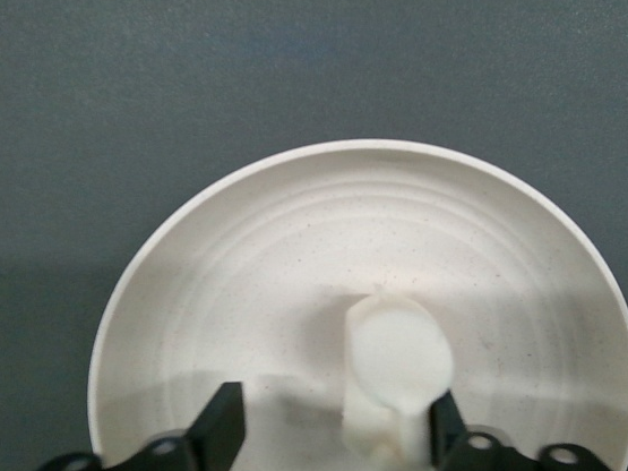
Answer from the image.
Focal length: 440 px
Q1. Nearer to the end effector: the off-white bun at (393, 368) or the plate at (371, 203)?
A1. The off-white bun.

